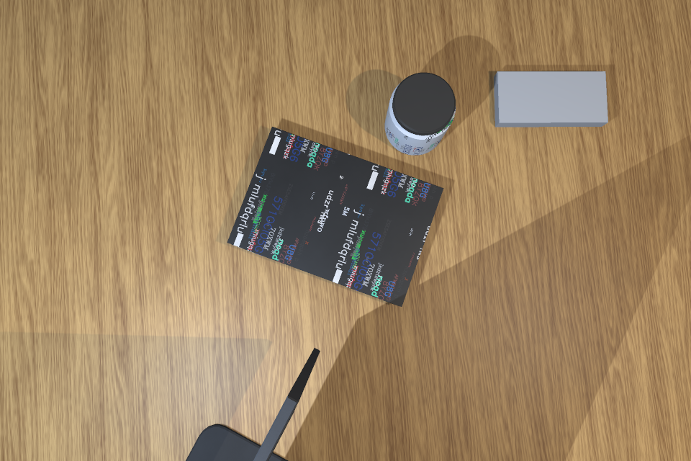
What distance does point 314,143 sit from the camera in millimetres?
808

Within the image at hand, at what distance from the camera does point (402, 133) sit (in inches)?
29.60

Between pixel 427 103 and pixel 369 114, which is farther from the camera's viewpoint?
pixel 369 114

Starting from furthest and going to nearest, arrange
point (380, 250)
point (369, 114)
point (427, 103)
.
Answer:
1. point (369, 114)
2. point (380, 250)
3. point (427, 103)

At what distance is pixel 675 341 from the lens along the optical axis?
812mm

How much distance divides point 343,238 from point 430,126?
0.187m

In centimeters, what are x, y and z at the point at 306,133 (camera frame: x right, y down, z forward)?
(-5.5, -13.7, 84.1)

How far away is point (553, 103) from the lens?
2.699 ft

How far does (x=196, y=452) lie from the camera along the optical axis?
30.95 inches

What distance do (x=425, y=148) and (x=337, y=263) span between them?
19.4 cm

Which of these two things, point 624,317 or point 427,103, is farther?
point 624,317

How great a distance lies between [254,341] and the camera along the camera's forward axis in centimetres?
81.1

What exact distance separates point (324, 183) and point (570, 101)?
0.358 meters

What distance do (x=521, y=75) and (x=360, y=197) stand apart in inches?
11.13

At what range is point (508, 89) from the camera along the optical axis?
825 millimetres

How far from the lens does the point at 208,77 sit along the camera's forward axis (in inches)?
33.46

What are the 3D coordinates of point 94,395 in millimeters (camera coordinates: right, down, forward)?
(-338, 222, 804)
